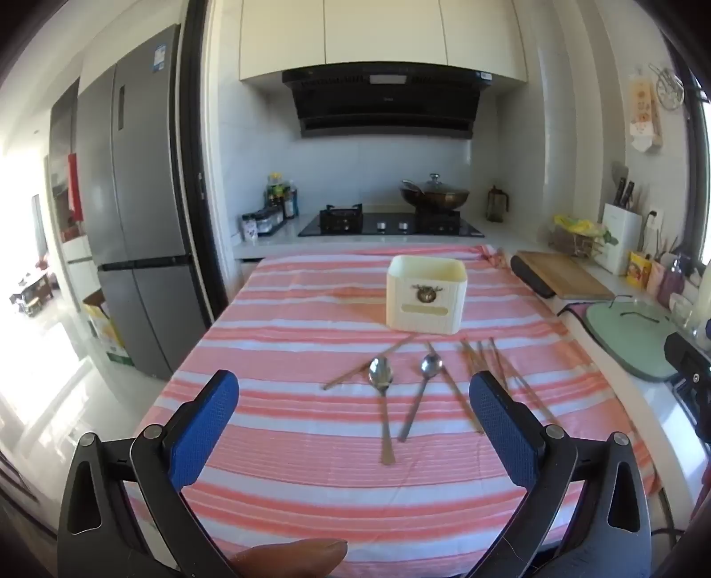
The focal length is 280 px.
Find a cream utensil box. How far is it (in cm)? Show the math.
Position in the image: (425, 287)
Opposite edges: (386, 291), (465, 297)
Apparent size = √((465 − 386)² + (297 − 291)²) = 79 px
Actual size ≈ 15.7 cm
Distance = focal length × actual size ÷ apparent size = 280 × 15.7 ÷ 79 = 55.6 cm
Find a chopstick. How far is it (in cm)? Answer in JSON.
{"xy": [393, 348], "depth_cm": 51.9}
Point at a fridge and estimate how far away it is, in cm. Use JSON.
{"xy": [154, 286], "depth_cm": 103.5}
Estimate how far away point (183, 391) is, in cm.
41.0
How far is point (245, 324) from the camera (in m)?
0.608
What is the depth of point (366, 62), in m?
0.804
